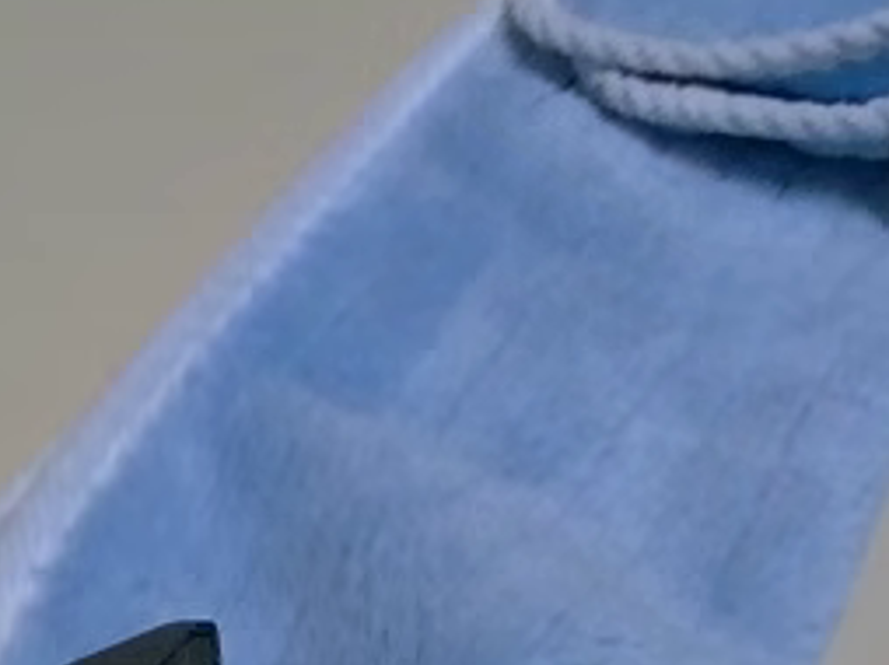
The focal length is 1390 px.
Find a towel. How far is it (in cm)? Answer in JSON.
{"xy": [512, 456], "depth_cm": 20.2}
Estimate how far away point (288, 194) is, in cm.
23.2
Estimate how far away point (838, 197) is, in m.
0.24
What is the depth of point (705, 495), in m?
0.20
